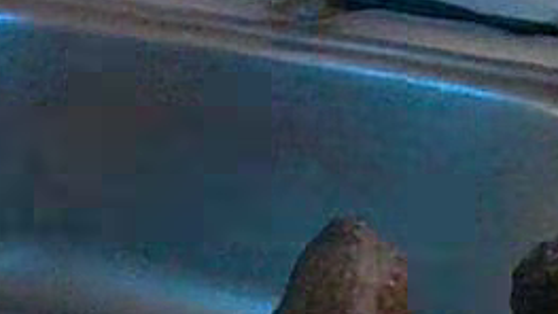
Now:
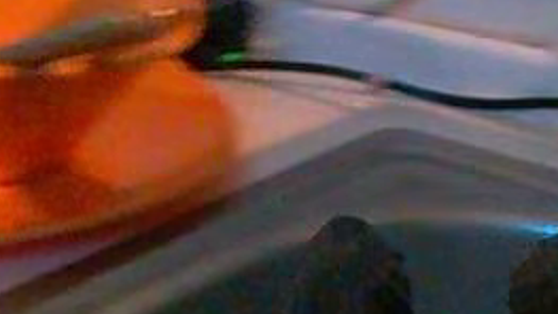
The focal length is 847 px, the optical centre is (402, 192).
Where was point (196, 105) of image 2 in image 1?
out of view
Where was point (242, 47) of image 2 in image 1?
out of view
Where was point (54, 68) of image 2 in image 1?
out of view
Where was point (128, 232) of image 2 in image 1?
out of view
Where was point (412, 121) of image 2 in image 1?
out of view
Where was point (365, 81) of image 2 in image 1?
out of view
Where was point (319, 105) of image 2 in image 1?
out of view
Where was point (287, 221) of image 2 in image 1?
out of view
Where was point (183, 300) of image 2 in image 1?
out of view
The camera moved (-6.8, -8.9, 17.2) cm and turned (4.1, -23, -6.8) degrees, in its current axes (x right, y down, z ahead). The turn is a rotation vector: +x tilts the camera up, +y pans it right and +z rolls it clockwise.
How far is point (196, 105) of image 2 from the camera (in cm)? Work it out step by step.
Same point in image 1: out of view, so can't triangulate
Depth ~ 38.2 cm
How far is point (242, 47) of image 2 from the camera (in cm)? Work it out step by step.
Same point in image 1: out of view, so can't triangulate
Depth ~ 50.9 cm
